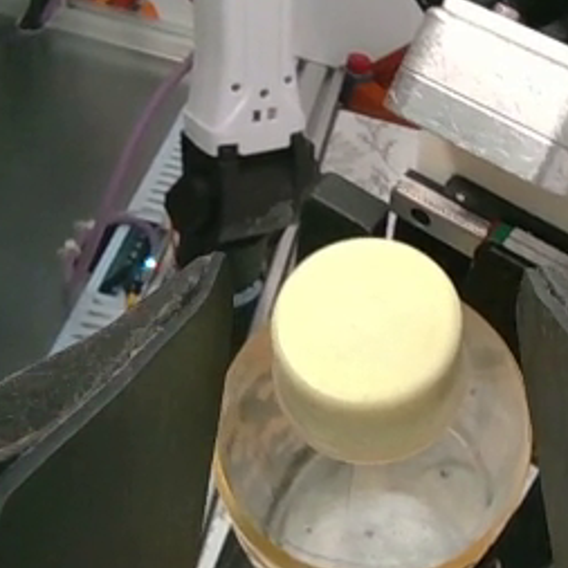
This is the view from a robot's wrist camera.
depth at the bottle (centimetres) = 13.5
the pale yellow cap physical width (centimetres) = 2.8
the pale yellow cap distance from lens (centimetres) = 13.4
